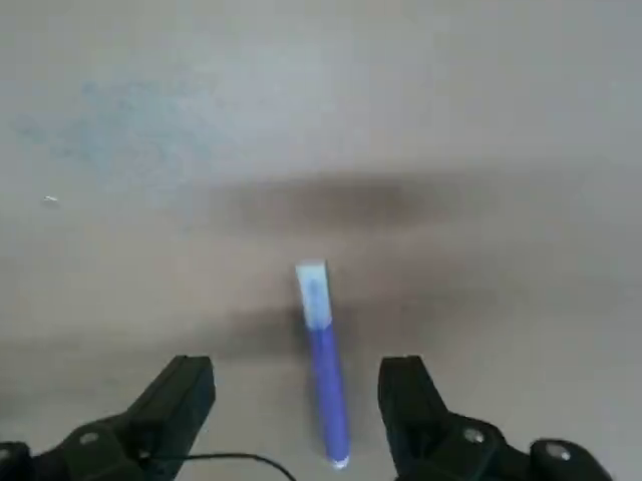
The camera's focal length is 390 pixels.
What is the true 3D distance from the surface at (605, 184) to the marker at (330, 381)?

19.4 cm

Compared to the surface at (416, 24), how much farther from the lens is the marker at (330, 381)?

Roughly 4.0 cm farther from the camera.

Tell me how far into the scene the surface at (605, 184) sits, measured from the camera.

Maybe 21.5 cm.

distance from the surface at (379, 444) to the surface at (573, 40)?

Straight line: 26.0 cm.

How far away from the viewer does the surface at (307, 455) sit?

I'd estimate 25.7 cm.

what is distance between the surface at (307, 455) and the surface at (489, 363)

Around 13.3 cm.

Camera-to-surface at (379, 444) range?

Close to 25.5 cm.

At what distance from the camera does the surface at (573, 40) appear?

Close to 19.8 cm.

